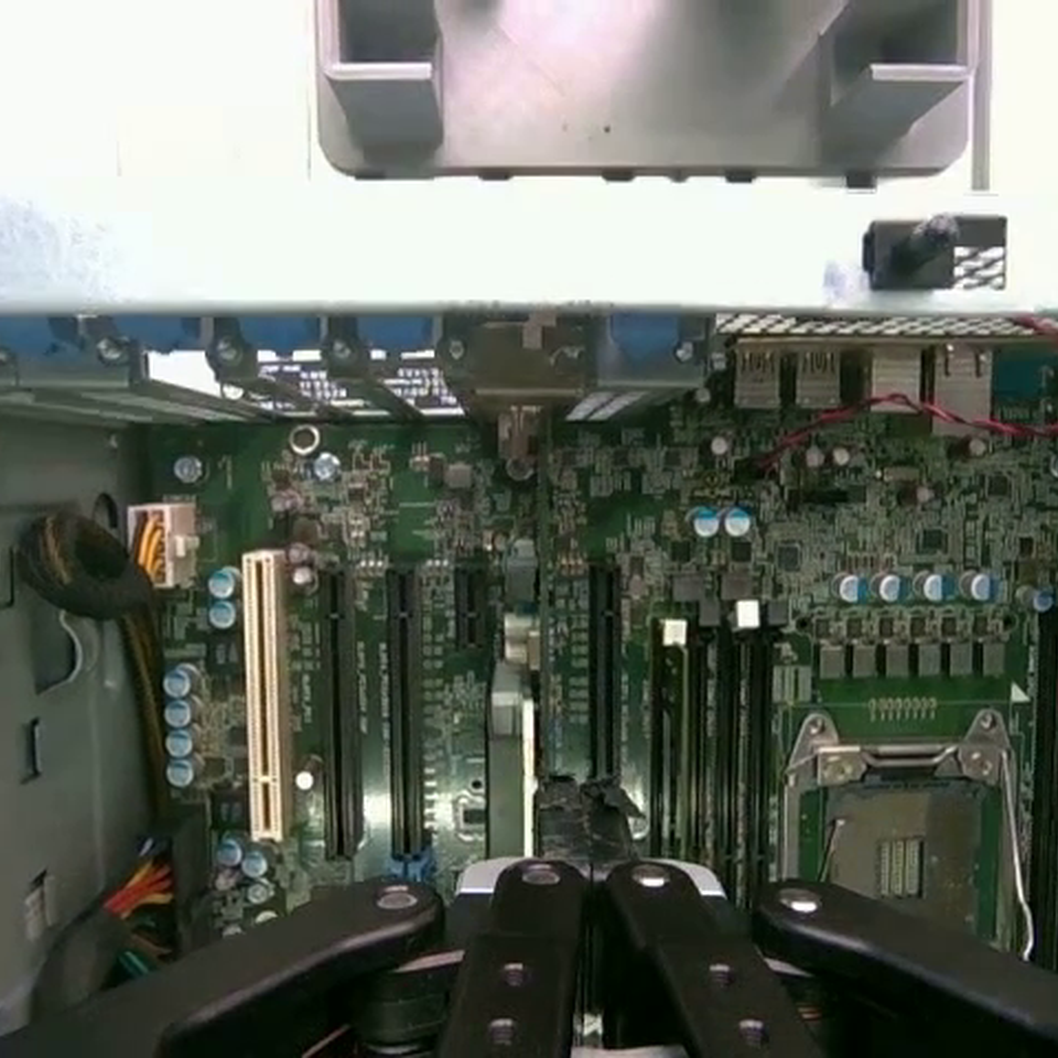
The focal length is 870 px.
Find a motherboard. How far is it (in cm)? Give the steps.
Pixel: (757, 600)
Endpoints: (164, 639), (1041, 647)
Apparent size = sqrt((1041 - 164)**2 + (647 - 639)**2) = 877 px
True size ~ 27.5 cm
Distance from the camera = focal length * true size / apparent size = 870 * 27.5 / 877 = 27.3 cm
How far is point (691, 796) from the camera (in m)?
0.272
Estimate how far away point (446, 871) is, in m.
0.272
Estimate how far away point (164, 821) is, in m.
0.255
